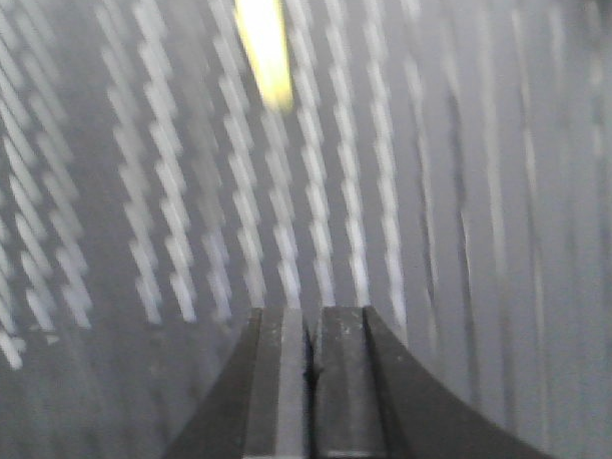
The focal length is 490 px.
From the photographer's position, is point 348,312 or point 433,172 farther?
point 433,172

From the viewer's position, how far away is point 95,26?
0.707 ft

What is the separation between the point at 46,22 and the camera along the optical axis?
21.5 cm

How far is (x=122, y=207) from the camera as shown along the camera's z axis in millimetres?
223

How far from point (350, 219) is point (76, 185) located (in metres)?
0.12

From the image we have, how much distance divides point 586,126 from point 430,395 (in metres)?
0.19

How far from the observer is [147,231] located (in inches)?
8.81

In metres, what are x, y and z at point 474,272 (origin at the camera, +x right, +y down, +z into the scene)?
(0.076, 0.019, 0.225)

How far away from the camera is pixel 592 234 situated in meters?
0.22

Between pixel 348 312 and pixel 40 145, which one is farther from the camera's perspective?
pixel 40 145

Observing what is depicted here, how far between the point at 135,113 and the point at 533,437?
233 mm

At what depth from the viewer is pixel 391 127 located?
0.22 metres

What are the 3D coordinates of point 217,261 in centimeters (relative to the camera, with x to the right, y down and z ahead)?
(-4.0, 1.4, 22.5)

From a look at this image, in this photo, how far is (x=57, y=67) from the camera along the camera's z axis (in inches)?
8.56

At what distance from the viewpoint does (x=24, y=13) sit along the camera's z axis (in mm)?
215

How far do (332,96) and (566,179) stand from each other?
112mm

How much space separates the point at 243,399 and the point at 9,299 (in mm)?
192

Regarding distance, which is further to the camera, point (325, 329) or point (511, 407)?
point (511, 407)

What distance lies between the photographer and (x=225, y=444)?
0.07m

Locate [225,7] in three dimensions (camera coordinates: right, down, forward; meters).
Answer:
(-0.036, -0.099, 0.217)

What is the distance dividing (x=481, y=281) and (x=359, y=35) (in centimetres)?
12.3
